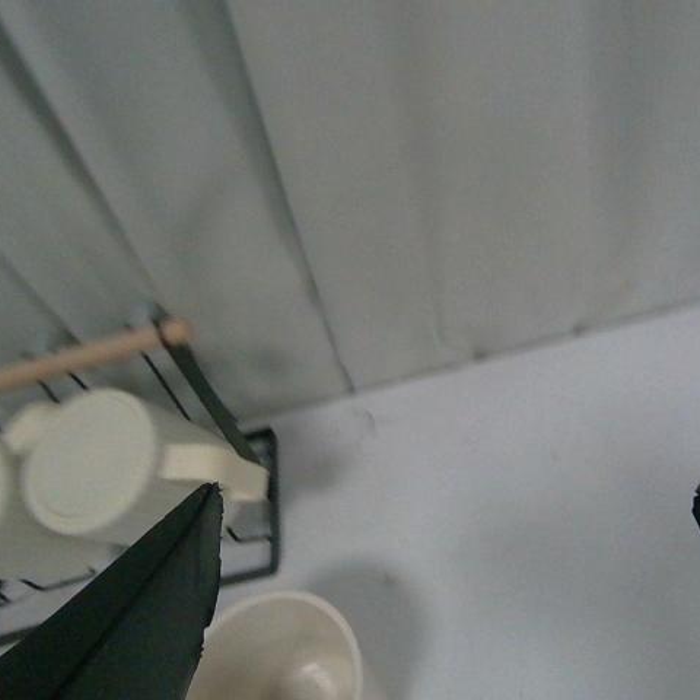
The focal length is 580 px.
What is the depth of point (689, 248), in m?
0.42
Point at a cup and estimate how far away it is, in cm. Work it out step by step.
Pixel: (115, 460)
Endpoints: (116, 543), (174, 414)
Size in the image = √((174 - 116)² + (543 - 414)²) = 141 px
Real size ≈ 7.3 cm
Distance = focal length · real size / size in the image = 580 · 7.3 / 141 = 30.0 cm
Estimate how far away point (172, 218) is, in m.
0.34
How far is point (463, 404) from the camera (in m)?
0.51
